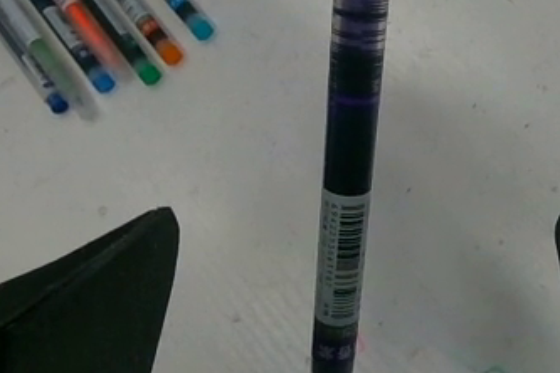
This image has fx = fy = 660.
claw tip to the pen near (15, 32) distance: 276 mm
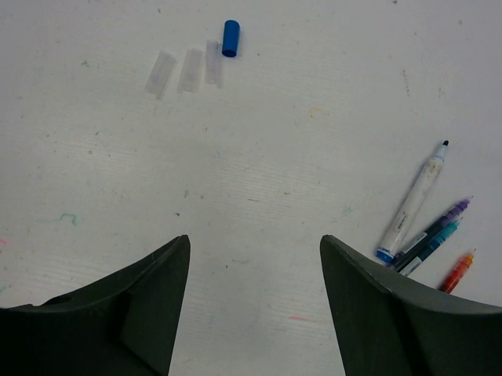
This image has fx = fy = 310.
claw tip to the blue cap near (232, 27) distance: 231 mm
